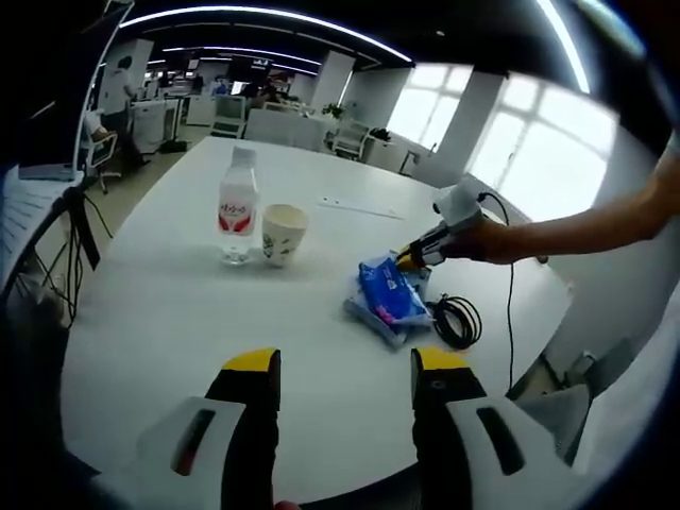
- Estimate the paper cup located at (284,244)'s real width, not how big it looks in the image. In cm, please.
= 6.1
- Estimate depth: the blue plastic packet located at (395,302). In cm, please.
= 33.4
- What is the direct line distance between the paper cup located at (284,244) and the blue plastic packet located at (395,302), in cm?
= 18.8
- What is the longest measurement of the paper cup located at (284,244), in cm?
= 9.5
